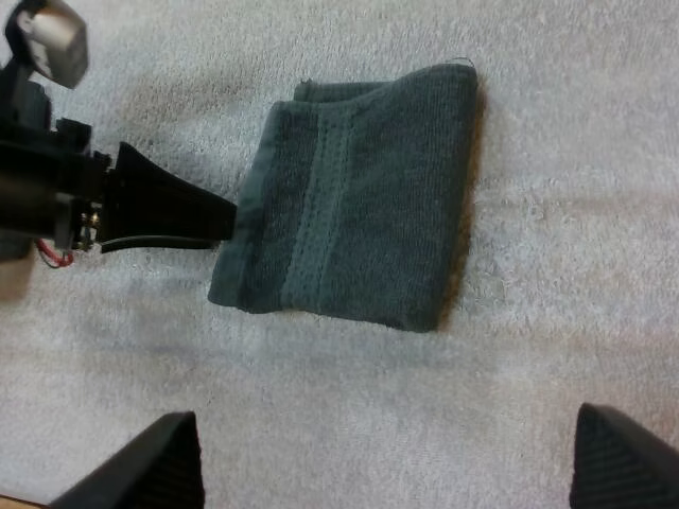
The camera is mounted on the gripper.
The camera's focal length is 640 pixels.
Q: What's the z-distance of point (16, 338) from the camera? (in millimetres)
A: About 529 millimetres.
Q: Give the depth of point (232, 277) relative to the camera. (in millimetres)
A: About 411 millimetres.
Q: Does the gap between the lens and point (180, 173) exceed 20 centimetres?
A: Yes.
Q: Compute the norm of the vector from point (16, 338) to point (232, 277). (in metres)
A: About 0.235 metres.
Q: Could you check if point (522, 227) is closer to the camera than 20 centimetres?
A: No.
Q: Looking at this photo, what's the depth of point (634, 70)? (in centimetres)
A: About 33.9 centimetres.
